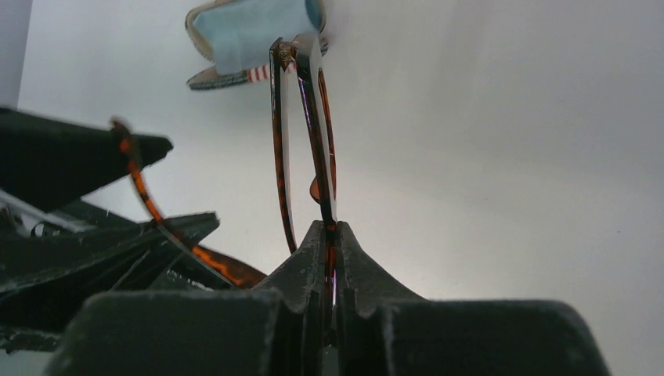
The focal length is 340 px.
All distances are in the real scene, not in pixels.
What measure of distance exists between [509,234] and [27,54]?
74.6 cm

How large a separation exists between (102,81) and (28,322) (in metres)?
0.455

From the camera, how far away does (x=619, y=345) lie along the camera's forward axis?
251 mm

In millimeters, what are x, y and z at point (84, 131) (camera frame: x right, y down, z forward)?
(-130, -30, 173)

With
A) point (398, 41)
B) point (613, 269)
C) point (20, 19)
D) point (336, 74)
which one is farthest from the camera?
point (20, 19)

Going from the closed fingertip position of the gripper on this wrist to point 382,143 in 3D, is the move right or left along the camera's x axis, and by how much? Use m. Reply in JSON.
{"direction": "right", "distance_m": 0.047}

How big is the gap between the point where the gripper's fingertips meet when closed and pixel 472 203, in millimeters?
185

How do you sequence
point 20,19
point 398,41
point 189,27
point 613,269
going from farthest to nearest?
point 20,19 > point 189,27 > point 398,41 > point 613,269

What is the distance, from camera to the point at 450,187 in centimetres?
29.6

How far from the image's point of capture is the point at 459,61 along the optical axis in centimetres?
29.4

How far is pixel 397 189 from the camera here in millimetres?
314

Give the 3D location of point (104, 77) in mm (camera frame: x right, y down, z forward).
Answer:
(-327, -158, 473)

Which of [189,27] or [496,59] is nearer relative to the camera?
[496,59]

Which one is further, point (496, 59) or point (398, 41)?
point (398, 41)

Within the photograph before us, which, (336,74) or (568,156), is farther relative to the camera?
(336,74)

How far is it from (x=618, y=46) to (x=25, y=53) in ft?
2.580

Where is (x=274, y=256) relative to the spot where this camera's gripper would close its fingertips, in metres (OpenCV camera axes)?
(-0.064, 0.057, 0.216)

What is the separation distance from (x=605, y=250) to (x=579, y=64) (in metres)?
0.145

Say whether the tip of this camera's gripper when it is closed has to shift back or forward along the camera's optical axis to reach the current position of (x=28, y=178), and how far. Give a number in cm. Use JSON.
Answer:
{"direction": "forward", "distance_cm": 2.1}

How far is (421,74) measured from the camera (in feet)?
1.004

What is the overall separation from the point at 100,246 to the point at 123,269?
0.024m

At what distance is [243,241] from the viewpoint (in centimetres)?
38.1

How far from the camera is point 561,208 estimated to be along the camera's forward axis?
264mm

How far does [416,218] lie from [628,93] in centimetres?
18.4

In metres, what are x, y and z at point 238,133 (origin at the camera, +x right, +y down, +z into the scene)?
(-0.110, -0.062, 0.383)

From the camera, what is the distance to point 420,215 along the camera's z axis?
30.6cm

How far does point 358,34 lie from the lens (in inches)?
12.96
